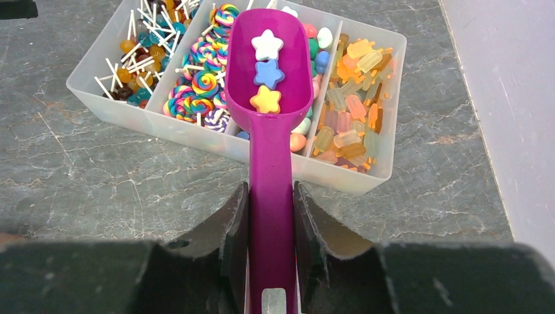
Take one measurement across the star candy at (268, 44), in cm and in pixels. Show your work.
Physical span ≈ 2.3 cm
Edges: (253, 46), (283, 43)
Apparent span = sqrt((283 - 253)^2 + (46 - 43)^2) = 30 px
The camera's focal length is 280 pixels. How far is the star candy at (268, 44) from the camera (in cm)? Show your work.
Distance = focal length * physical span / apparent span = 280 * 2.3 / 30 = 21.5 cm
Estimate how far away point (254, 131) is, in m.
0.159
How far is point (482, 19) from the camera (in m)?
0.383
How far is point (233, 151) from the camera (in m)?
0.265
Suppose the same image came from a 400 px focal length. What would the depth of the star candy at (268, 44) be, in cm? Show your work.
Distance = focal length * physical span / apparent span = 400 * 2.3 / 30 = 30.7 cm
